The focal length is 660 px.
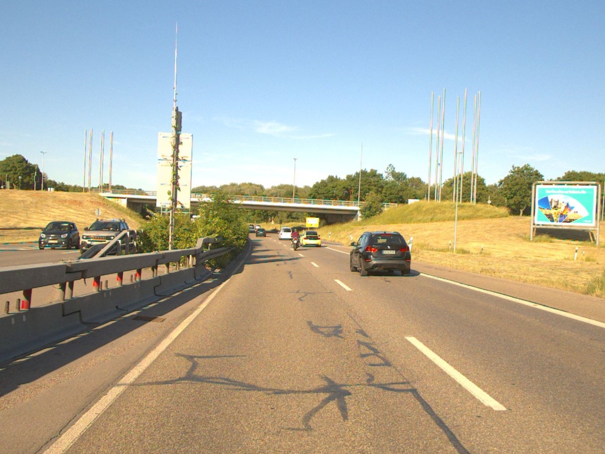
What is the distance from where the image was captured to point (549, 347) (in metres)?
8.70

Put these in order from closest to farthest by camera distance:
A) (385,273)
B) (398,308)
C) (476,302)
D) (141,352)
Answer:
(141,352) → (398,308) → (476,302) → (385,273)

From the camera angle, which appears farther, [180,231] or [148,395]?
[180,231]

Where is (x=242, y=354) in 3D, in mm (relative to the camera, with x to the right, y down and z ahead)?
(-741, 1494, 8078)

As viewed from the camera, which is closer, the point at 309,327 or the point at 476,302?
the point at 309,327

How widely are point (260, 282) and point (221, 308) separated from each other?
6546mm

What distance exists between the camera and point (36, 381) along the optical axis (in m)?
6.33

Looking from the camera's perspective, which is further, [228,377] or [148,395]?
[228,377]

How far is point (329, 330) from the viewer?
10176 mm

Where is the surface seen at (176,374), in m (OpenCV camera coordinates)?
(-1.34, 1.49, 6.93)

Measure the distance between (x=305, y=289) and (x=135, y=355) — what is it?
953 cm

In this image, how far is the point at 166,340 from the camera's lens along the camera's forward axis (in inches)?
359

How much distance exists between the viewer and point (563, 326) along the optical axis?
10735 mm

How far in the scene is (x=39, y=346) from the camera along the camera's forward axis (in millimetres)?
7870

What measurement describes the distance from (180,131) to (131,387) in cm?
2018

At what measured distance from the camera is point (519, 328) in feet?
34.3

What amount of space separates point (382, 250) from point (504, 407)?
53.8ft

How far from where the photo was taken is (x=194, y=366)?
743cm

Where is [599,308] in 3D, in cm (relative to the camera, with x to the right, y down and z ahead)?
(606, 158, 1342)

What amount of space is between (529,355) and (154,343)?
16.1 feet

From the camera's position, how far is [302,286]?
18.2 metres

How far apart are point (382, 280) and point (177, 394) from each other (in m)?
15.0

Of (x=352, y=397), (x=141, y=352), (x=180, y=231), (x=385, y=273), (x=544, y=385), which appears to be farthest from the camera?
(x=180, y=231)
